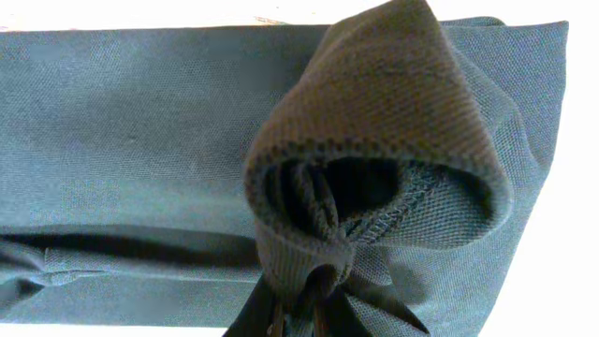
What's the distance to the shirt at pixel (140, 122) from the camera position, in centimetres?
12.6
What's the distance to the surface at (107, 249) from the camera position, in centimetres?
15.7
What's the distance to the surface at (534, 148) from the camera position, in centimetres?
13.7
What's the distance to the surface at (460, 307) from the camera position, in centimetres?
18.1
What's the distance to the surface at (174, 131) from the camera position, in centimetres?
12.8
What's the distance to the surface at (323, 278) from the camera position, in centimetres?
7.8
